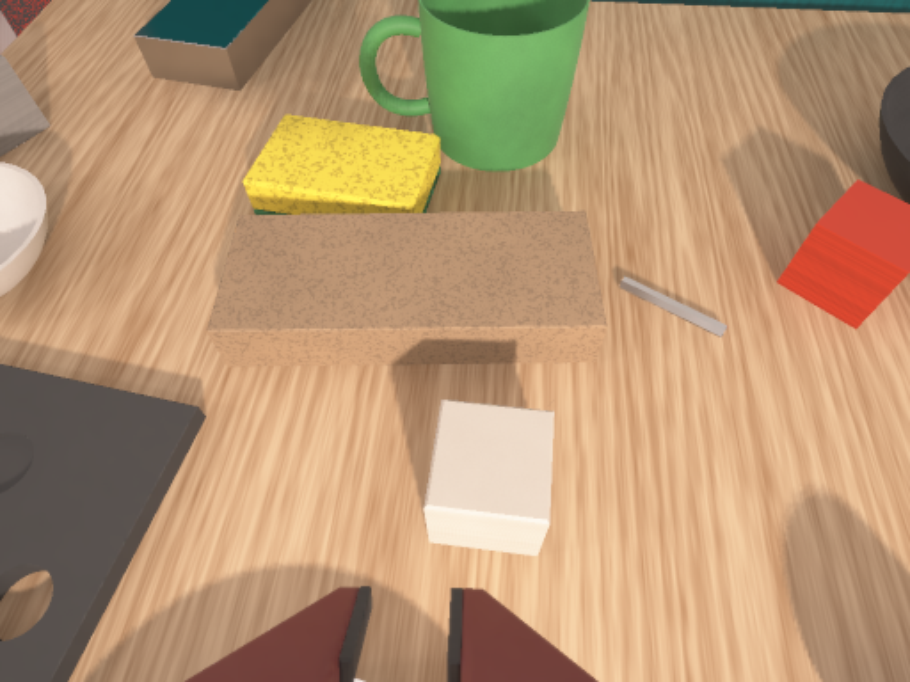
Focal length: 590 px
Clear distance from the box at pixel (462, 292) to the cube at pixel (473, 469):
4.3 cm
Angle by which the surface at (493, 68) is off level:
88°
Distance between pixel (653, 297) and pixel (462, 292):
10.4 cm
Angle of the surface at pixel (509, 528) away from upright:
0°
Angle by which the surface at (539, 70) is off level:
88°
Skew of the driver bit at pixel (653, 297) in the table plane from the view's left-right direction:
36°
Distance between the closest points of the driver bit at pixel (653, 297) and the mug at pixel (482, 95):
10.5 cm
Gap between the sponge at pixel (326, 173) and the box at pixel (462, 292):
0.8 cm
